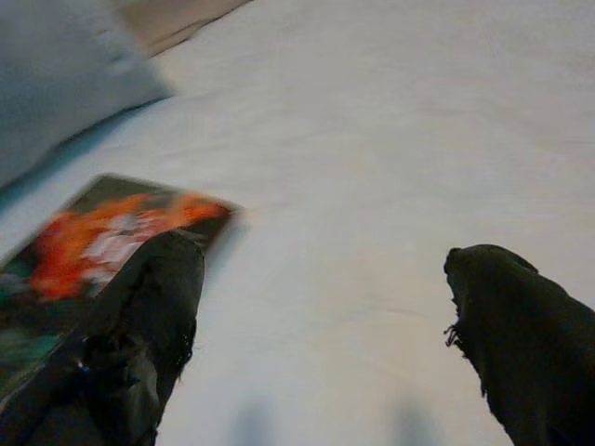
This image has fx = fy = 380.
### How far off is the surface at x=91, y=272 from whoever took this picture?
The depth of the surface at x=91, y=272 is 25.6cm.

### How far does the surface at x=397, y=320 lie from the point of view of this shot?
Along the camera's viewing axis, the surface at x=397, y=320 is 24.3cm out.

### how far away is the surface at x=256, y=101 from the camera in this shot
The estimated depth of the surface at x=256, y=101 from the camera is 44.7cm.

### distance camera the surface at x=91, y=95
From the lens, the surface at x=91, y=95 is about 36.6cm away.

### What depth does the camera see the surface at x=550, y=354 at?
The camera sees the surface at x=550, y=354 at a depth of 6.4cm.

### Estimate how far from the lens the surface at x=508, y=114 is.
In camera coordinates, the surface at x=508, y=114 has a depth of 41.8cm.

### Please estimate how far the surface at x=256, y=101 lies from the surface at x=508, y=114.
In the real scene, the surface at x=256, y=101 and the surface at x=508, y=114 are separated by 28.8cm, point to point.

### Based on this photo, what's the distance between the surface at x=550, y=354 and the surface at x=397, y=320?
The vector from the surface at x=550, y=354 to the surface at x=397, y=320 has a length of 18.6cm.

